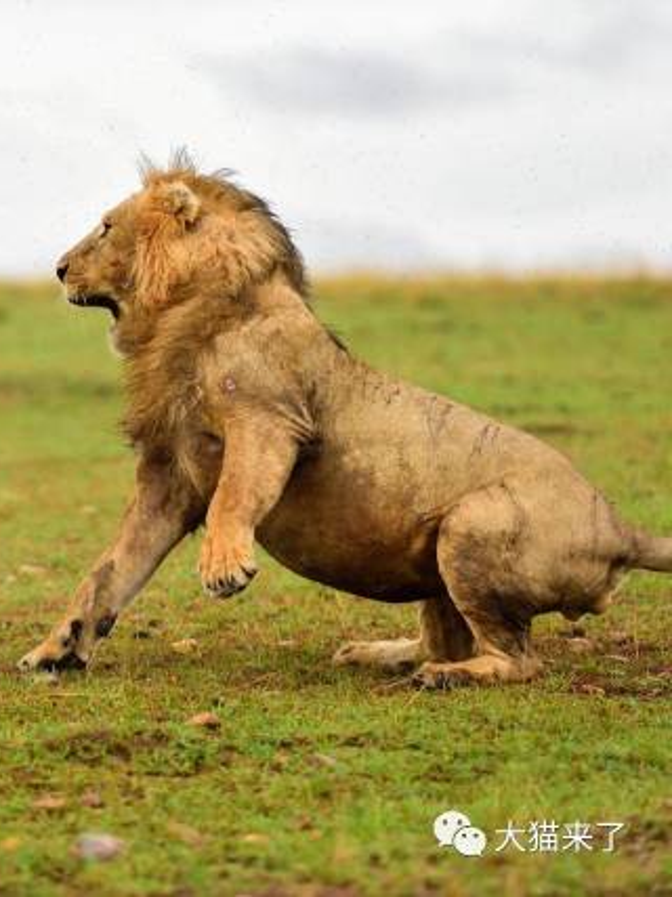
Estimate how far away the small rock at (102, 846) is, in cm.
1026.6
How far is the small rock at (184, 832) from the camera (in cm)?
1052.3
